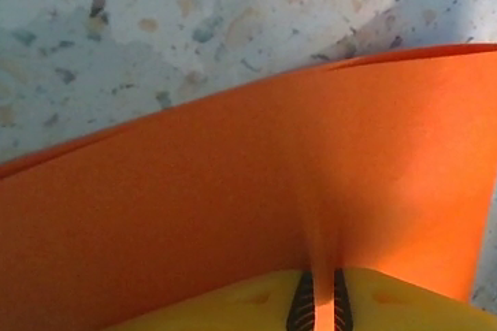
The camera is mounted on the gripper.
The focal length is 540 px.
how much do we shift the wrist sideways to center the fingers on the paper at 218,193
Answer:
left by 1.4 cm
